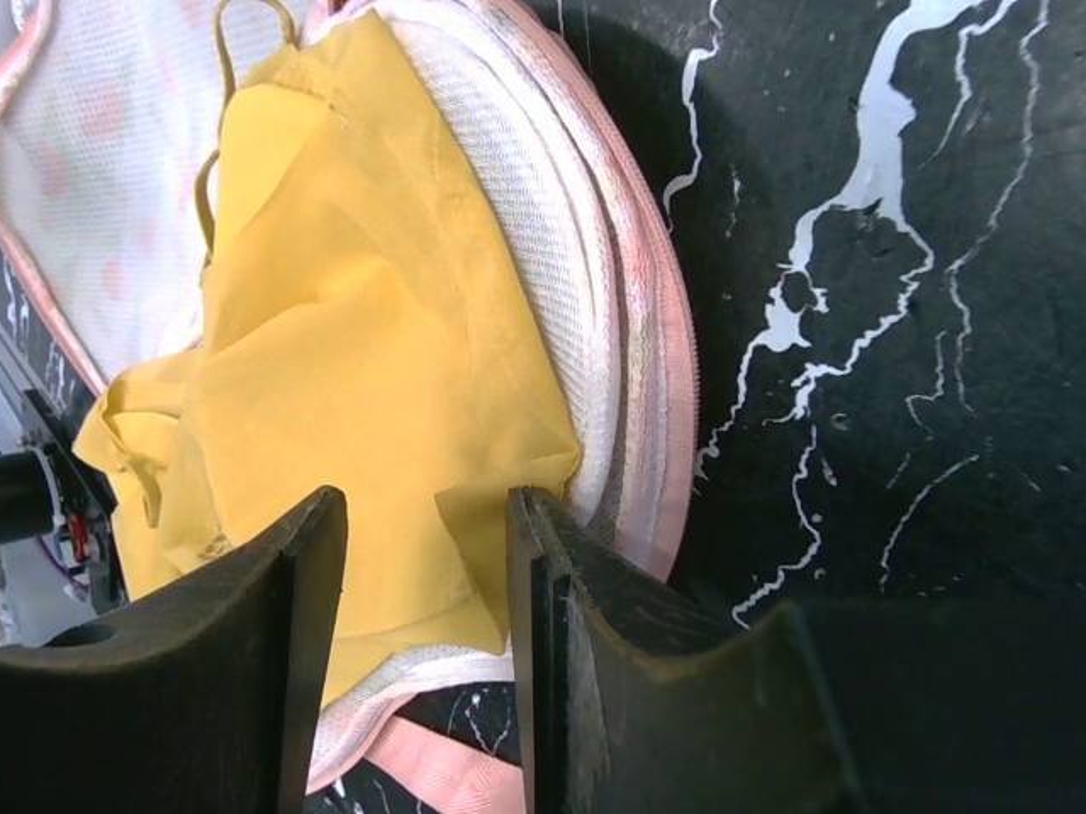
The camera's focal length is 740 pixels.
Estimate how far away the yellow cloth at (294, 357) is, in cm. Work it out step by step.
Actual size ≈ 13.8 cm
Edges: (219, 158), (405, 646)
Size in the image = sqrt((405 - 219)^2 + (646 - 158)^2) = 522 px
Distance = focal length * actual size / size in the image = 740 * 13.8 / 522 = 19.6 cm
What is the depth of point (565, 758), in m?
0.07
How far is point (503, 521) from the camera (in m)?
0.16
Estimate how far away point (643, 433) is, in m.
0.14
